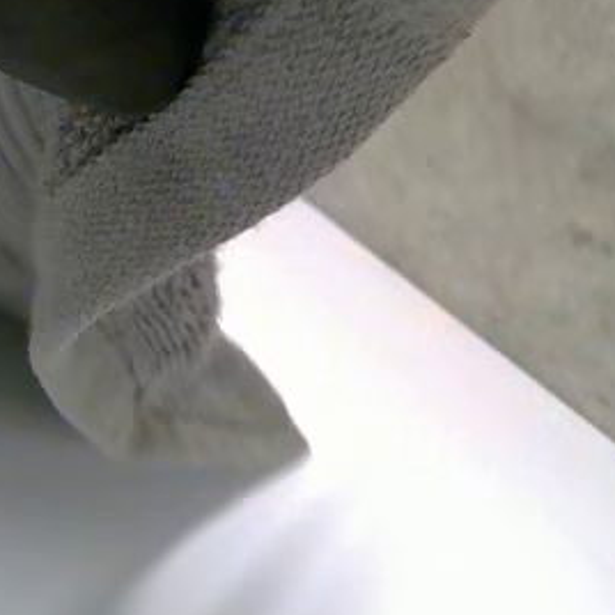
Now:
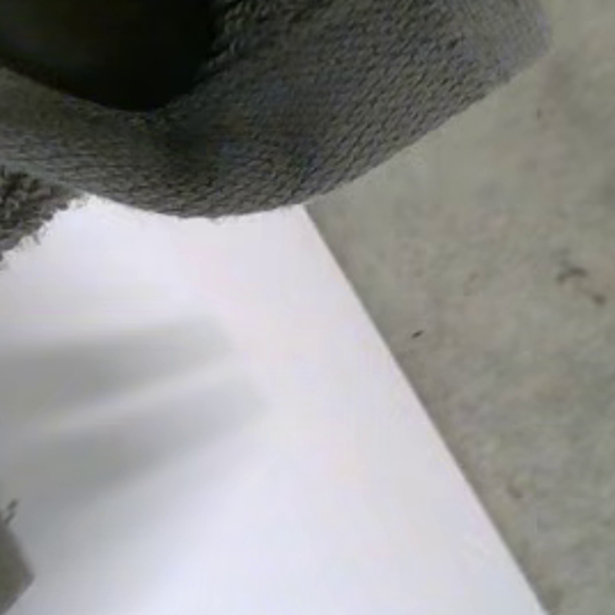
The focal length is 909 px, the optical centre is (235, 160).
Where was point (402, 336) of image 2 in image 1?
[482, 322]
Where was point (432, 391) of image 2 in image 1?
[519, 353]
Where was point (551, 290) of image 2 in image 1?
[574, 256]
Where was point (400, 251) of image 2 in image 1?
[458, 264]
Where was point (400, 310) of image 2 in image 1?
[475, 306]
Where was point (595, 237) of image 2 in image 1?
[587, 207]
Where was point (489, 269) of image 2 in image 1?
[525, 255]
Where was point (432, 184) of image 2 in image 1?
[462, 211]
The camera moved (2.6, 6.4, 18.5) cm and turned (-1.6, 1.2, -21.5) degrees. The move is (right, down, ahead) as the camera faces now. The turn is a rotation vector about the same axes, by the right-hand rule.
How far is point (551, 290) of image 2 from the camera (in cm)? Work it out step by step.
In image 1: (574, 256)
Lens distortion: small
With the camera's turn undone = (574, 256) rotated by (1.6, -1.2, 21.5) degrees = (498, 343)
Shift in x = 498 - 551 = -53 px
Pixels from centre = 498 - 235 = 263 px
Depth = (focal length × move right - pixels from centre × move ahead) / shift = (909 × 2.6 - 263 × 18.5) / (-53) = (2363.4 - 4865.5) / (-53) = -2502.1 / (-53) = 47.2 cm
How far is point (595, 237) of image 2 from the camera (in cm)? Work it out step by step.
In image 1: (587, 207)
Lens distortion: small
With the camera's turn undone = (587, 207) rotated by (1.6, -1.2, 21.5) degrees = (528, 303)
Shift in x = 528 - 595 = -67 px
Pixels from centre = 528 - 235 = 293 px
Depth = (focal length × move right - pixels from centre × move ahead) / shift = (909 × 2.6 - 293 × 18.5) / (-67) = (2363.4 - 5420.5) / (-67) = -3057.1 / (-67) = 45.6 cm
